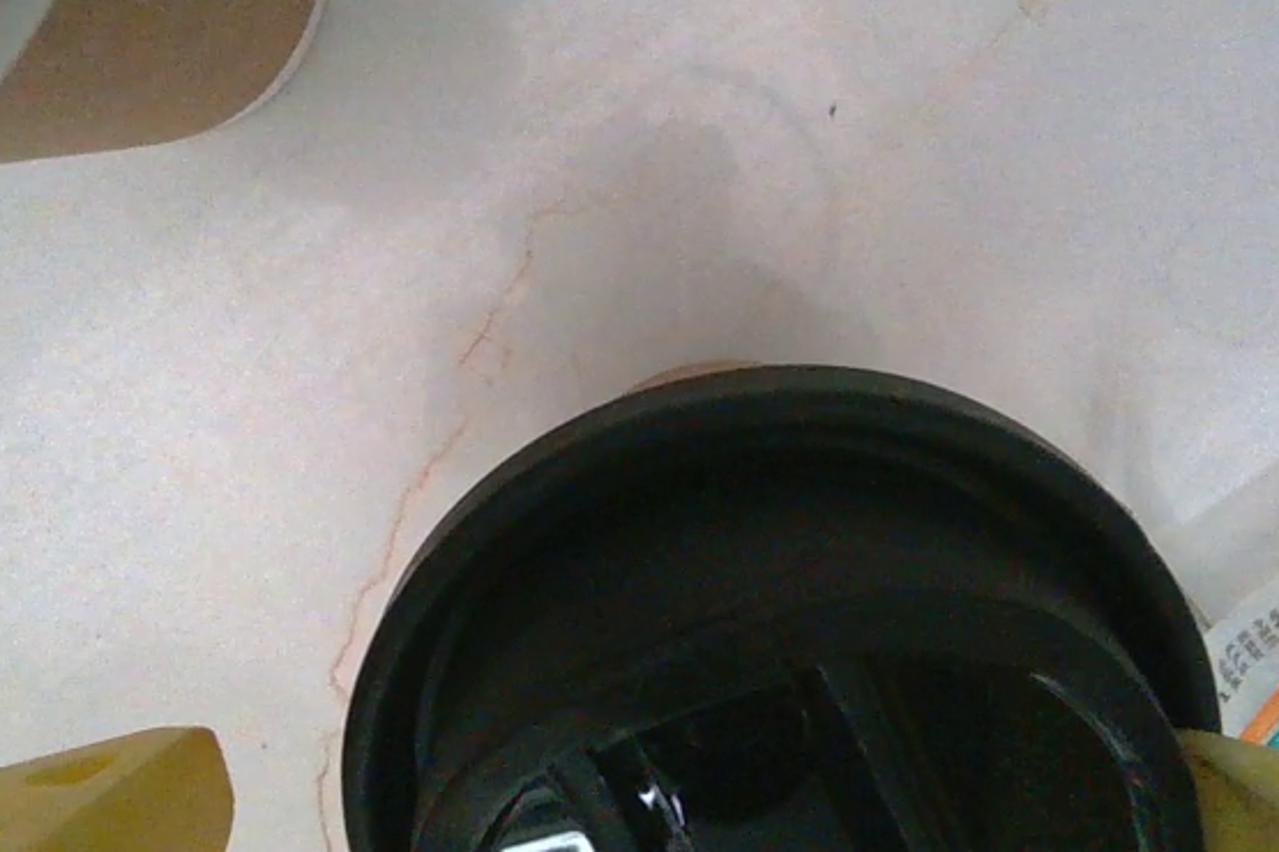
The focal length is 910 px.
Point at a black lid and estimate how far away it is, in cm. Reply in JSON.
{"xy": [784, 592], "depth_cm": 7.1}
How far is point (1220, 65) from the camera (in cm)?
15.8
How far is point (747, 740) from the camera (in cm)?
7.8
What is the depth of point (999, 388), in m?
0.173
